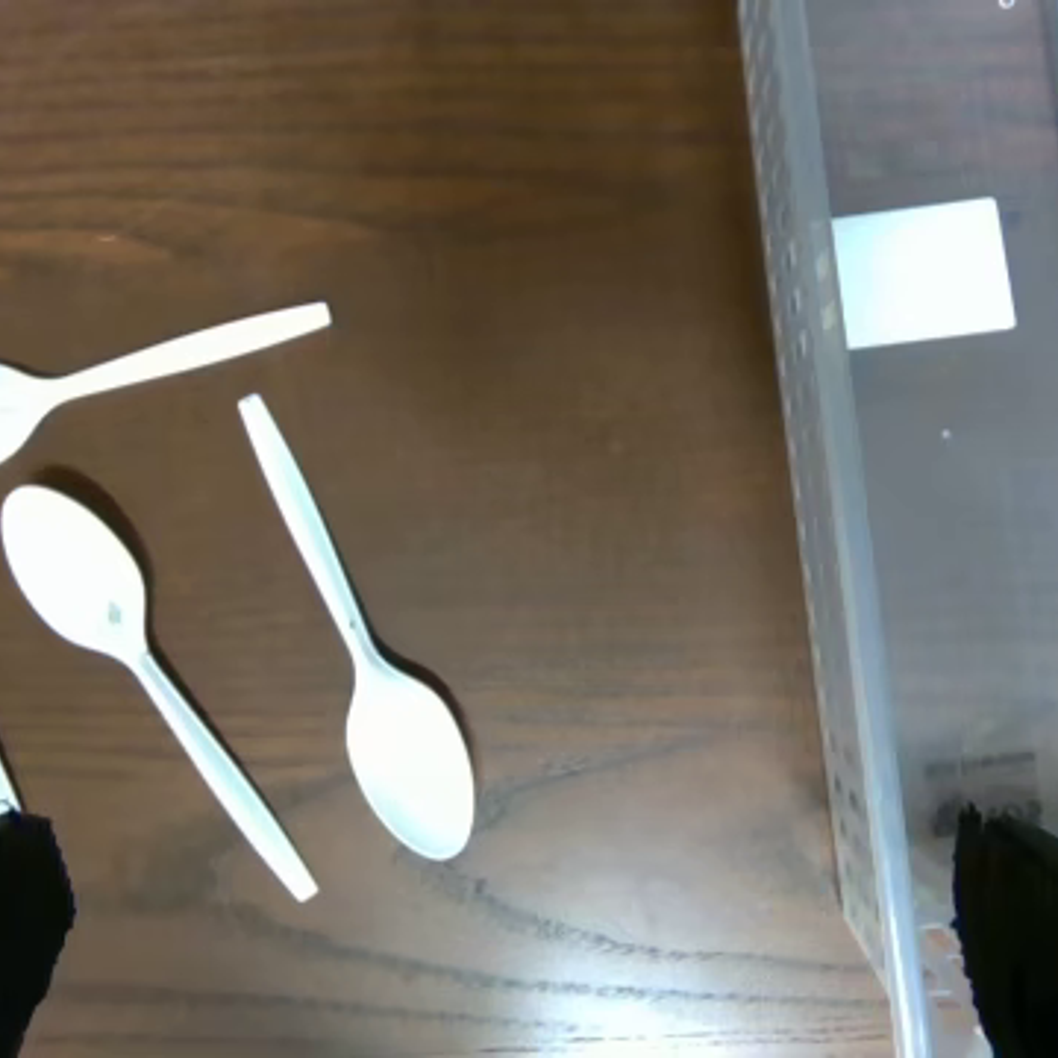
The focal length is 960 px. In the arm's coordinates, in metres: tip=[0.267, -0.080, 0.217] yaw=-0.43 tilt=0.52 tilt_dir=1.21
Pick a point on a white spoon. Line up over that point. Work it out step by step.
White spoon: at (69, 559)
Where the gripper would land: (518, 673)
Gap right in the image ≈ -0.153 m
Gap up in the image ≈ 0.036 m
Image right, in the arm's axes = (cos(yaw), sin(yaw)) = (cos(-0.43), sin(-0.43)) = (0.909, -0.417)
Image up, in the arm's axes = (-sin(yaw), cos(yaw)) = (0.417, 0.909)
Move = gap right × image right + gap up × image up = -0.153 × (0.909, -0.417) + 0.036 × (0.417, 0.909) = (-0.124, 0.097) m
New position = tip + move = (0.267, -0.080) + (-0.124, 0.097) = (0.143, 0.017) m
Length of the move = √((-0.124)² + 0.097²) = 0.157 m
Lined up already (within 0.02 m)? 0.157 ≥ 0.02, so no
